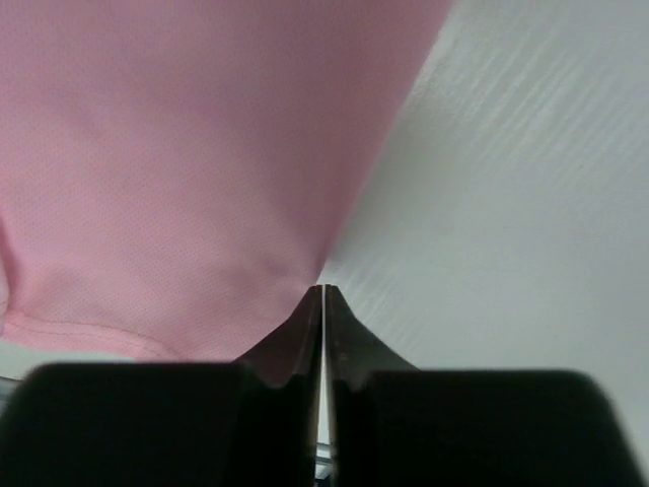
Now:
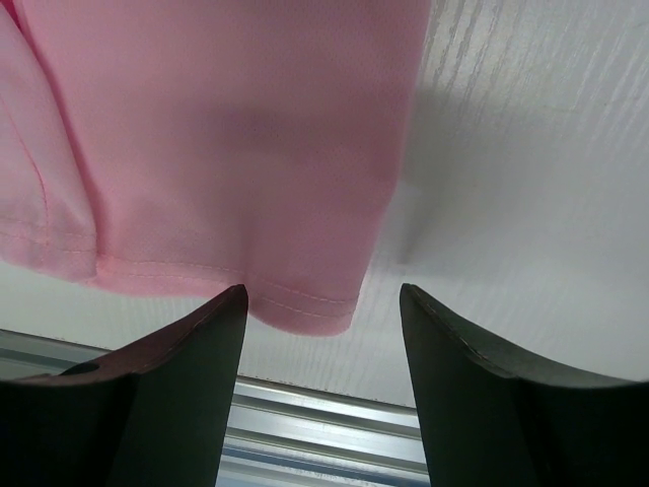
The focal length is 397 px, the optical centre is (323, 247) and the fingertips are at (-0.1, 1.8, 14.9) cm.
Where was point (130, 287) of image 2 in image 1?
[39, 343]
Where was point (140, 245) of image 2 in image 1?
[56, 307]
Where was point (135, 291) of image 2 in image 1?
[44, 347]
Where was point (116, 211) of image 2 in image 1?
[33, 273]
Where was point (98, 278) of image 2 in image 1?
[4, 332]
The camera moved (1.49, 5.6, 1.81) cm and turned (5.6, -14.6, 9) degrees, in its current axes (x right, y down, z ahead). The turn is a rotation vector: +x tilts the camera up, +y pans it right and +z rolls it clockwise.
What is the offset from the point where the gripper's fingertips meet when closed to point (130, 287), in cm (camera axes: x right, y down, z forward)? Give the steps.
Same point in image 1: (39, 343)
Lens distortion: small
With the camera's turn undone = (39, 343) rotated by (-5.6, 14.6, -9) degrees = (183, 402)
Disparity in y = 402 - 287 = 115 px
Pixels from centre = 402 - 247 = 155 px
Depth = (focal length * move down - pixels from centre * move ahead) / disparity = (397 * 5.6 - 155 * 1.81) / 115 = (2223.2 - 280.55) / 115 = 1942.65 / 115 = 16.9 cm
Right of the camera = (x - centre x) * depth / focal length = (130 - 323) * 16.9 / 397 = -8.2 cm
Down from the camera = (y - centre y) * depth / focal length = (287 - 247) * 16.9 / 397 = 1.7 cm
Offset = (right, down, depth) - fingertips = (-8.2, 1.7, 16.9) - (-0.1, 1.8, 14.9) = (-8.1, -0.1, 2.0) cm
Would the fingertips close on that exact spot? no
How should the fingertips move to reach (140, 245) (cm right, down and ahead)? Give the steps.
Same point in image 1: (56, 307)
Lens distortion: small
With the camera's turn undone = (56, 307) rotated by (-5.6, 14.6, -9) degrees = (193, 368)
Disparity in y = 368 - 245 = 123 px
Pixels from centre = 368 - 247 = 121 px
Depth = (focal length * move down - pixels from centre * move ahead) / disparity = (397 * 5.6 - 121 * 1.81) / 123 = (2223.2 - 219.01) / 123 = 2004.19 / 123 = 16.3 cm
Right of the camera = (x - centre x) * depth / focal length = (140 - 323) * 16.3 / 397 = -7.5 cm
Down from the camera = (y - centre y) * depth / focal length = (245 - 247) * 16.3 / 397 = -0.1 cm
Offset = (right, down, depth) - fingertips = (-7.5, -0.1, 16.3) - (-0.1, 1.8, 14.9) = (-7.4, -1.9, 1.4) cm
Would the fingertips close on that exact spot? no
